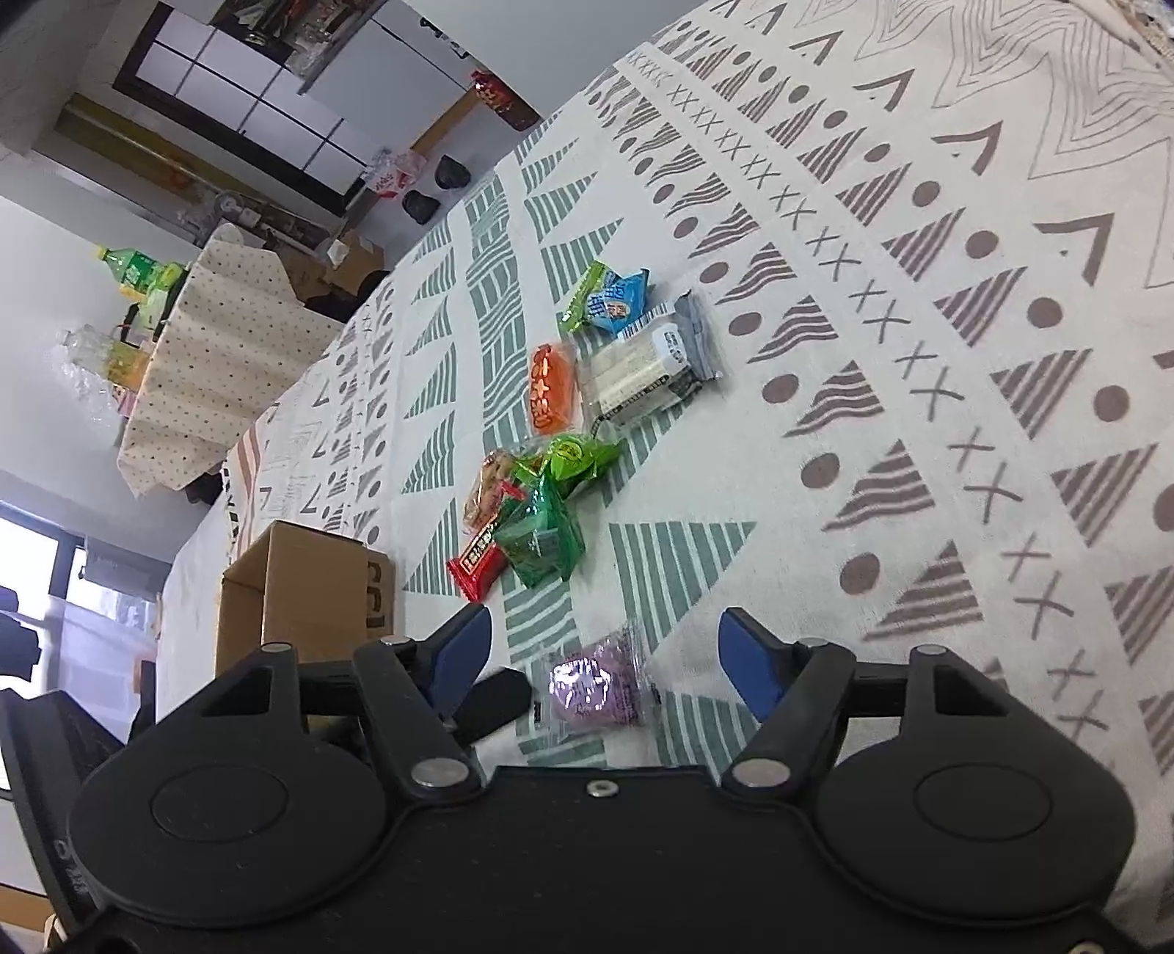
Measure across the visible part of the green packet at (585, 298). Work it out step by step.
Actual span ≈ 5.0 cm
Opposite edges: (563, 332), (607, 266)
Span in pixels = sqrt((607 - 563)^2 + (332 - 266)^2) = 79 px
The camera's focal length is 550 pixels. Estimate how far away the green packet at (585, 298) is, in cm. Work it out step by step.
Depth = focal length * actual span / span in pixels = 550 * 5.0 / 79 = 34.8 cm
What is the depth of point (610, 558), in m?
0.266
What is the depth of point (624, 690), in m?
0.216
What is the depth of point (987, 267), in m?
0.181
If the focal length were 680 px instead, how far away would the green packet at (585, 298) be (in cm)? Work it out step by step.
Depth = focal length * actual span / span in pixels = 680 * 5.0 / 79 = 43.0 cm
